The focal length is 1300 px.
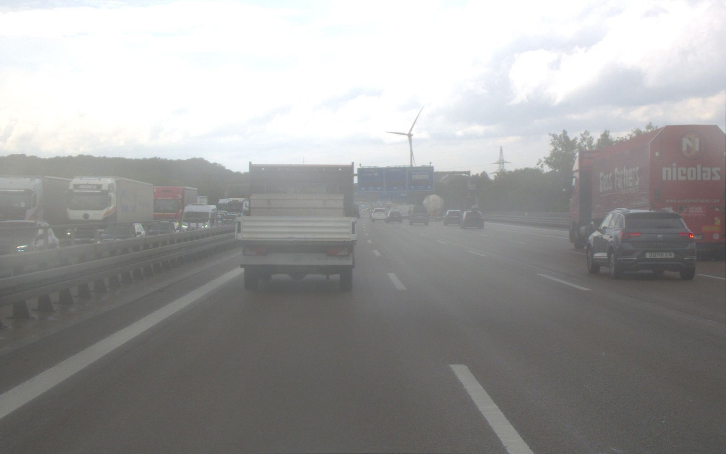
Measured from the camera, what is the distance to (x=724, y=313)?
18.3m

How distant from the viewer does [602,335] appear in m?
15.1

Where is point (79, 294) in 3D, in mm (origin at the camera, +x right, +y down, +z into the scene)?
(-4144, 1050, 19086)

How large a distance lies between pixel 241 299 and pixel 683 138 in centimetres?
2033

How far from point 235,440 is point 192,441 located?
271mm

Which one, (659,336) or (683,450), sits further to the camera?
(659,336)

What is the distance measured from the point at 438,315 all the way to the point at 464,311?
96 centimetres

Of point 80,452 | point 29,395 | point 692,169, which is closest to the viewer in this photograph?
point 80,452

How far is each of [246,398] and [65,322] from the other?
6.30 metres

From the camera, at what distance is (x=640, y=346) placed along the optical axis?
14.0 meters

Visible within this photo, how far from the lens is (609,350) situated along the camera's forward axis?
13465mm

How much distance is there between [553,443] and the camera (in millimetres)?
8164

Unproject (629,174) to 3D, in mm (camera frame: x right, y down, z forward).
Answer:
(8905, -1555, 42882)

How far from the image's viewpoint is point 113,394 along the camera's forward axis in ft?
33.6

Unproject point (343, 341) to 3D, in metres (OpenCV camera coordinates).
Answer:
(-0.18, 1.28, 14.03)

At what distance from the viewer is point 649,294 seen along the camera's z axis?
2213cm

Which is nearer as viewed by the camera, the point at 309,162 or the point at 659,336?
the point at 659,336

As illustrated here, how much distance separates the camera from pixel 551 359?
42.1ft

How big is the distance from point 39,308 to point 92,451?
9083 mm

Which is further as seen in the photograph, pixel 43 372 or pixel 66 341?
pixel 66 341

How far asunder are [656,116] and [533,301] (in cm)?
1866

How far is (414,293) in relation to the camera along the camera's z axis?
22217 mm

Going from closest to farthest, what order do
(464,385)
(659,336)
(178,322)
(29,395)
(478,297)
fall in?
1. (29,395)
2. (464,385)
3. (659,336)
4. (178,322)
5. (478,297)
